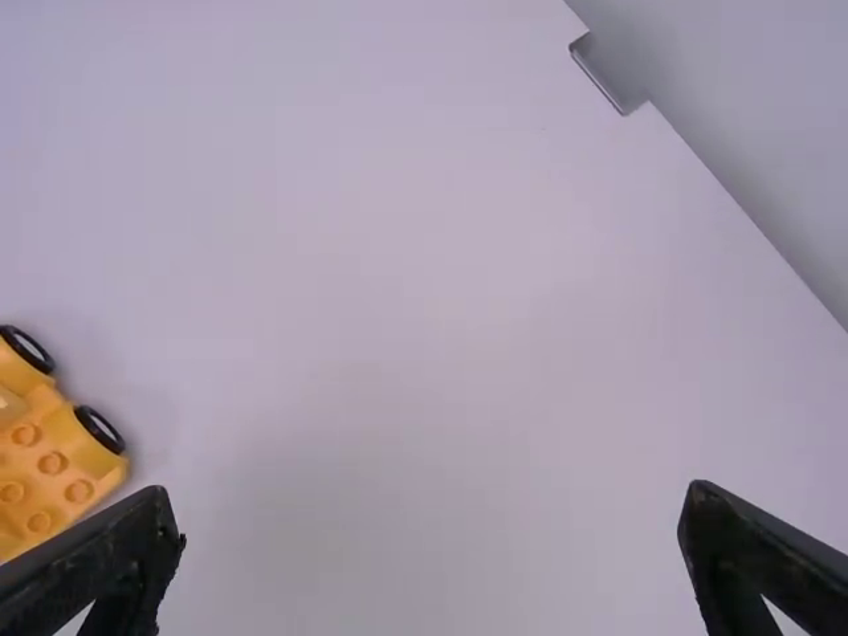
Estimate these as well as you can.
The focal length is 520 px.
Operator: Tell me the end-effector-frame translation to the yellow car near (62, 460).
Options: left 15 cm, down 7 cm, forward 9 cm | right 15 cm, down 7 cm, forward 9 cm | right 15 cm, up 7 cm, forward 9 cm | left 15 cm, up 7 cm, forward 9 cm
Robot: left 15 cm, down 7 cm, forward 9 cm
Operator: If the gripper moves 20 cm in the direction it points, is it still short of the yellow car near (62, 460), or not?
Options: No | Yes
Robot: No
